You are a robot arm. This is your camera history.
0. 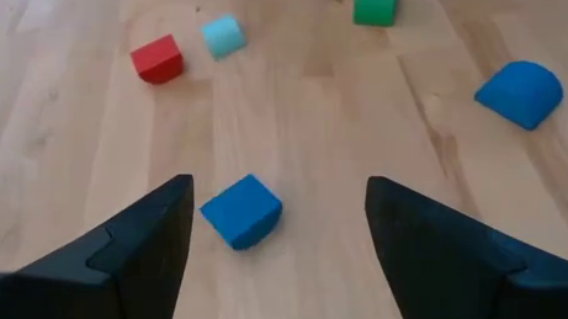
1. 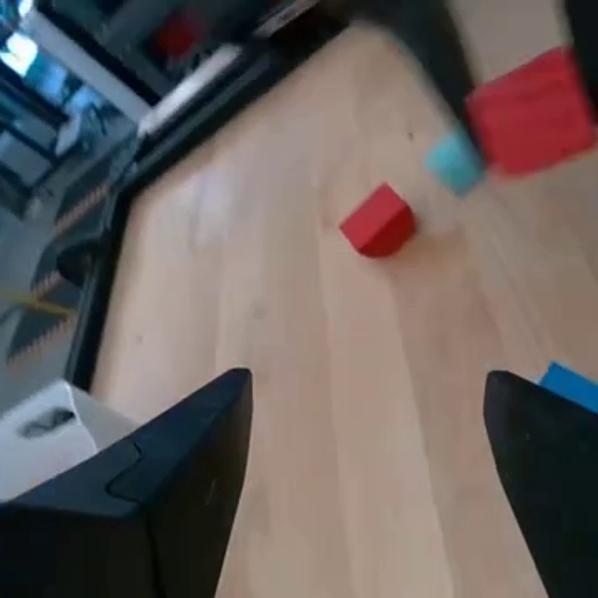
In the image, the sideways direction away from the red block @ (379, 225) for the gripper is left.
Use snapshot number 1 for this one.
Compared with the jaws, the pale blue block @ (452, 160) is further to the right in the image.
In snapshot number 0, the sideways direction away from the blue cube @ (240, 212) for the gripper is right.
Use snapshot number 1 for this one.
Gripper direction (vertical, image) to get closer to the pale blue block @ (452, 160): up.
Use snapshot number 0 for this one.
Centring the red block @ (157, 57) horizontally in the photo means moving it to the right.
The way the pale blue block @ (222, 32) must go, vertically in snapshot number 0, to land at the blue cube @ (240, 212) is down.
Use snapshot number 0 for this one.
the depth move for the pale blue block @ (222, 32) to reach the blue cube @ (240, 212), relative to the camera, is closer
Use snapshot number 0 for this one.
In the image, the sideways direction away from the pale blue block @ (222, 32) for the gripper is right.
